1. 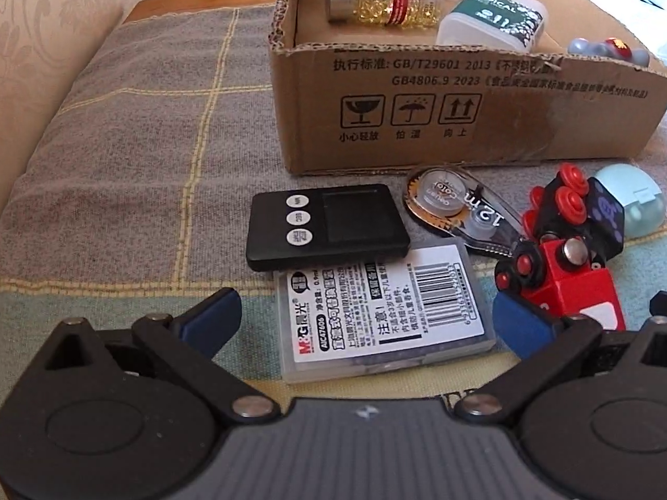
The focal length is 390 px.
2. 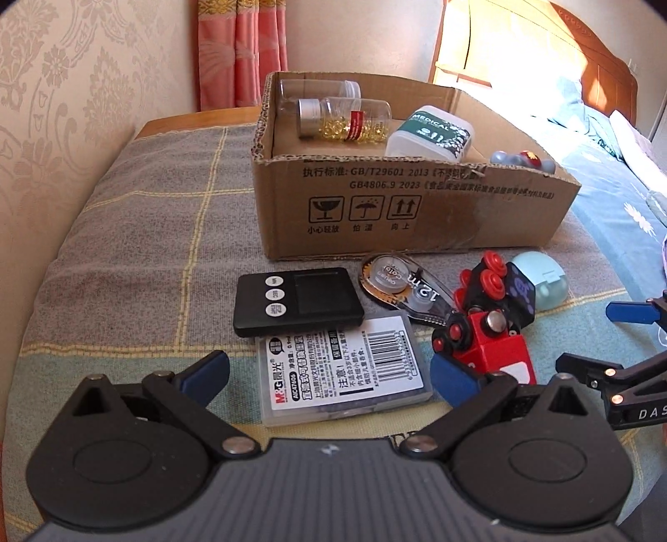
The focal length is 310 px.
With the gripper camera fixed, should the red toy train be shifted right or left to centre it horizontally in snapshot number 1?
left
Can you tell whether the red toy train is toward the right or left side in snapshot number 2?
right
